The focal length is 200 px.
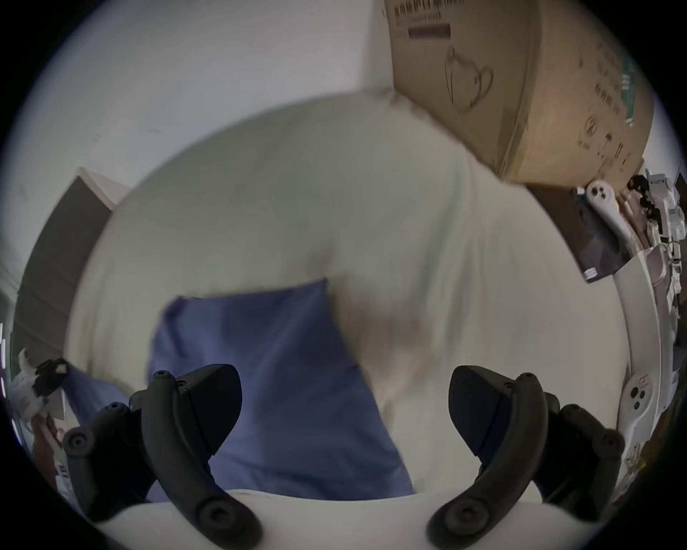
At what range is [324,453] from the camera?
0.094 meters

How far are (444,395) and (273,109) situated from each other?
0.723 metres

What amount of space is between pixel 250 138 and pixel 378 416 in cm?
50.2

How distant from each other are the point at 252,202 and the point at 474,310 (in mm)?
251

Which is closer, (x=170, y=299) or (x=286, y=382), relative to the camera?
(x=286, y=382)

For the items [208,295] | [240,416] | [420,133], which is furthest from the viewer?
[420,133]

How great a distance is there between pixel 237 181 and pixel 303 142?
0.124m

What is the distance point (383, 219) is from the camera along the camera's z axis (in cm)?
17.9

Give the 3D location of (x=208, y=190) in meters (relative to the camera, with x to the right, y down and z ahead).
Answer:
(-0.213, -0.134, 0.258)

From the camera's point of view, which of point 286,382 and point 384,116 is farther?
point 384,116

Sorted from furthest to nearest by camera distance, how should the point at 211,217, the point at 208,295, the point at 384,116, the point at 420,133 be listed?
1. the point at 384,116
2. the point at 420,133
3. the point at 211,217
4. the point at 208,295

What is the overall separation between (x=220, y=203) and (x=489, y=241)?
315 millimetres

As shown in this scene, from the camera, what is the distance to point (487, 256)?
0.487ft

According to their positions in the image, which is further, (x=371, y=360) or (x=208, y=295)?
(x=208, y=295)

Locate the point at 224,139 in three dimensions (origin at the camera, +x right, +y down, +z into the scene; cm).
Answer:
(-30.7, -35.1, 38.8)

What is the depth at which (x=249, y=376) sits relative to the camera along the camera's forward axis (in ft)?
0.407

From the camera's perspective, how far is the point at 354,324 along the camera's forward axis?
0.447ft

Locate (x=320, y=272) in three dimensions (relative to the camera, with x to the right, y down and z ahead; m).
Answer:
(-0.018, -0.003, 0.160)

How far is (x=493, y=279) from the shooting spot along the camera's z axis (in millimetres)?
138

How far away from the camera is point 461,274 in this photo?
14.4 centimetres

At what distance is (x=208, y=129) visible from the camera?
1.687 feet

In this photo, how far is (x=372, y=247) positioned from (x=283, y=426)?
0.150 metres

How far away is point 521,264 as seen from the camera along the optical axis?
14.0cm
